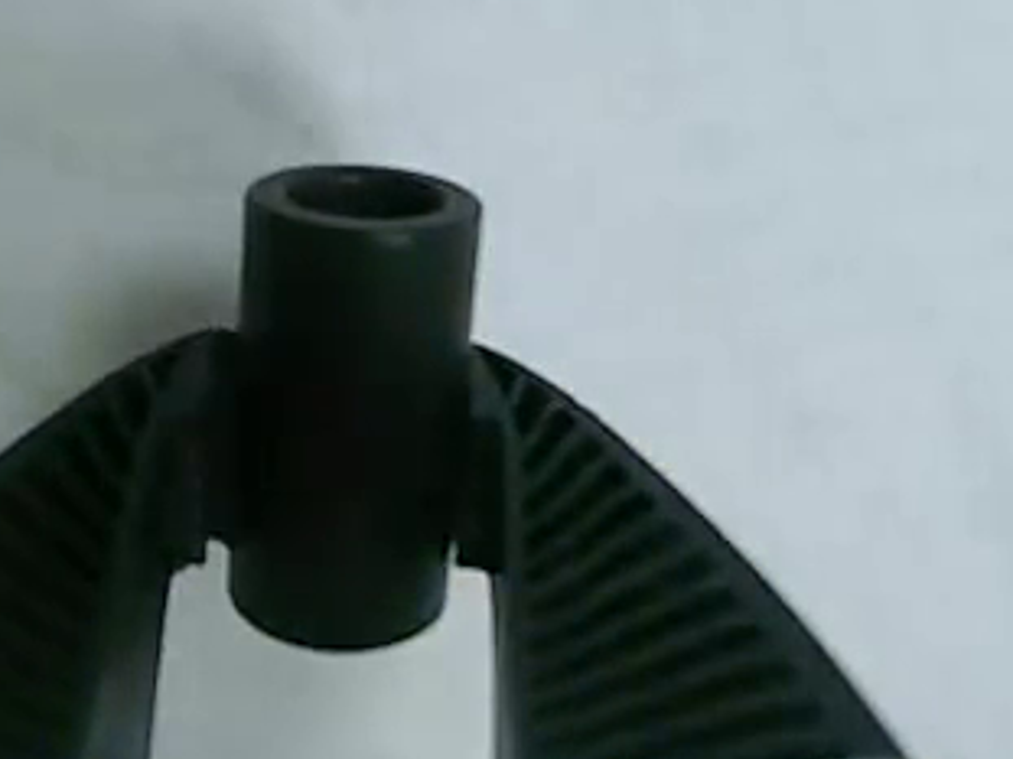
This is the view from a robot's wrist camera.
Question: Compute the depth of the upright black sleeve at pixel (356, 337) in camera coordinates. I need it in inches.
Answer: 4.7 inches

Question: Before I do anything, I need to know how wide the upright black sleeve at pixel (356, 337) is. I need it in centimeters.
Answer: 2.1 centimeters

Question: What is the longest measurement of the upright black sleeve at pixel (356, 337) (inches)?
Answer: 1.7 inches

